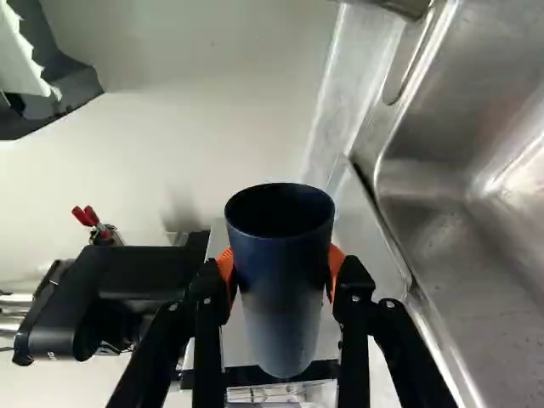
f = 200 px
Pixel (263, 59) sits 37.5 cm from the camera.
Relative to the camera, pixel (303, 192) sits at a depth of 16.5 cm.
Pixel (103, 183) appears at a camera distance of 54.9 cm.
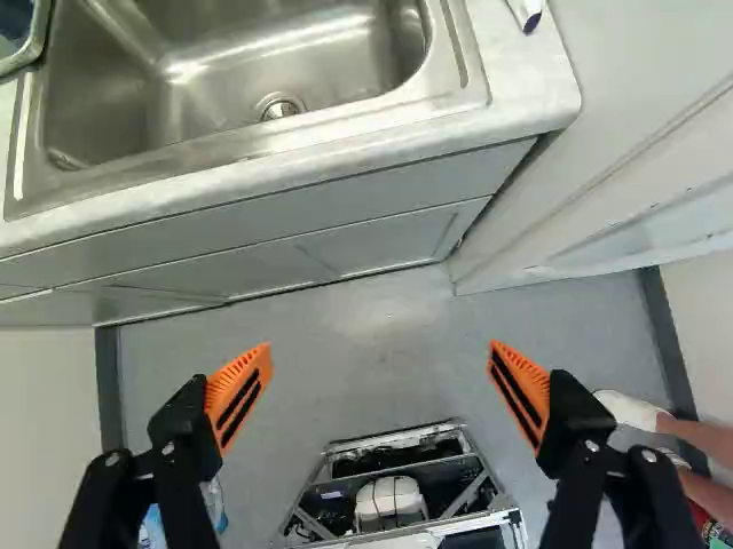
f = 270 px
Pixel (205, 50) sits 55.1 cm from the camera.
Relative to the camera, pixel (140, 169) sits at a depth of 32.4 cm.
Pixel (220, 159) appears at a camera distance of 31.6 cm.
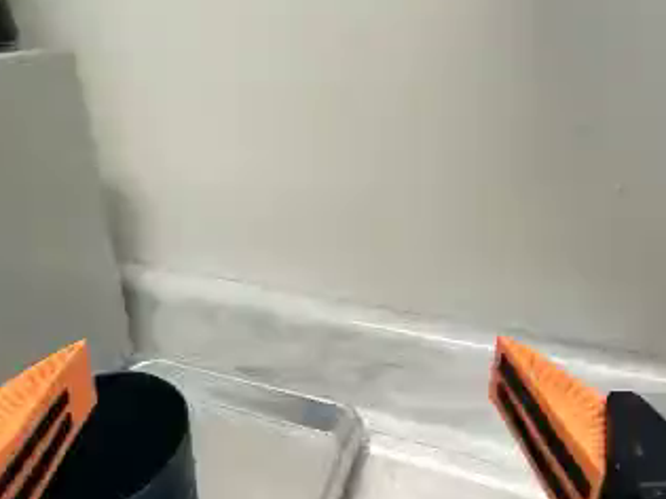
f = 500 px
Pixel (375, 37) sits 36.5 cm from the camera.
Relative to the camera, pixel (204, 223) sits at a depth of 47.6 cm.
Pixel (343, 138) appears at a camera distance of 40.3 cm.
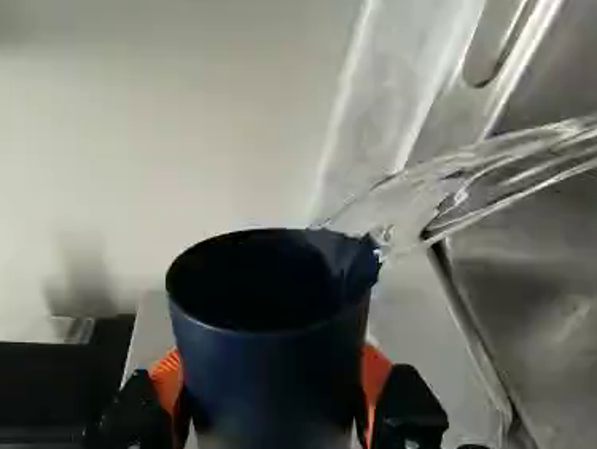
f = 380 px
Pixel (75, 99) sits 44.3 cm from the camera.
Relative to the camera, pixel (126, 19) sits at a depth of 40.6 cm.
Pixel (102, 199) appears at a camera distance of 52.2 cm.
